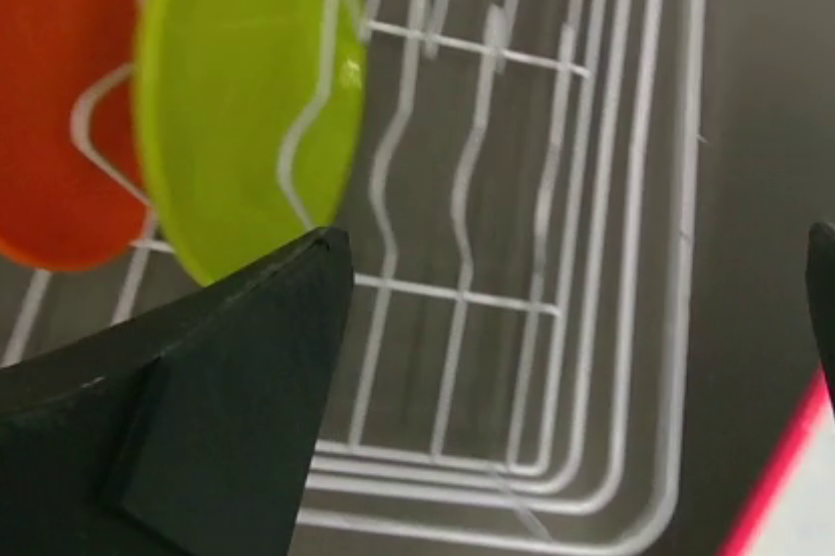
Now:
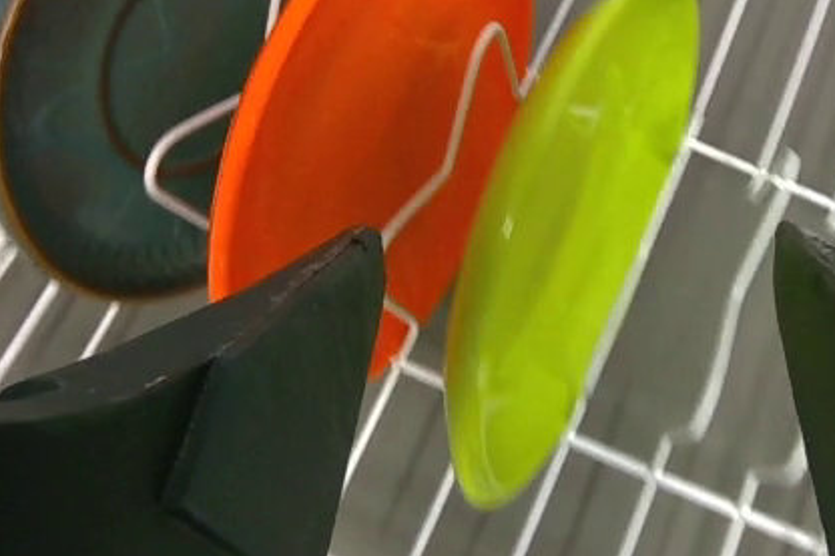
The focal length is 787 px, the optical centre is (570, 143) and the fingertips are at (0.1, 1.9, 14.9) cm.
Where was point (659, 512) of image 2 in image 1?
[402, 316]
